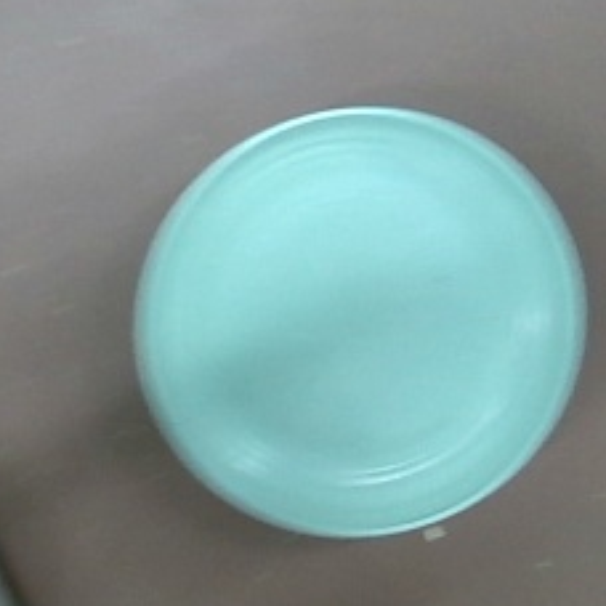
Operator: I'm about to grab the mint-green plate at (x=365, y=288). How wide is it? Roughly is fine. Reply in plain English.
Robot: The true width of the mint-green plate at (x=365, y=288) is 20 cm.
